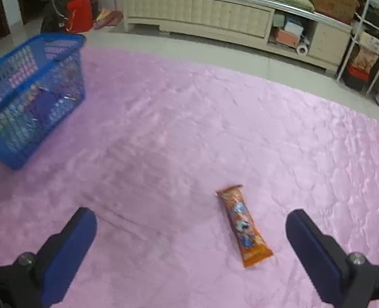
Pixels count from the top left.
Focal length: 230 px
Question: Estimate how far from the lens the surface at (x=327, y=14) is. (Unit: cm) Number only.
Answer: 108.8

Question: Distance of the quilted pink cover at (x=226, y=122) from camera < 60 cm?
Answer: Yes

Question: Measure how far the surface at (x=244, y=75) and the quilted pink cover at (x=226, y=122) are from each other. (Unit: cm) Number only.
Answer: 16.5

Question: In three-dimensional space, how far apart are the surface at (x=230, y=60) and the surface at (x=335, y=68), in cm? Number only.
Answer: 78.2

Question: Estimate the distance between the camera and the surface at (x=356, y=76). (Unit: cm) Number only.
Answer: 120.7

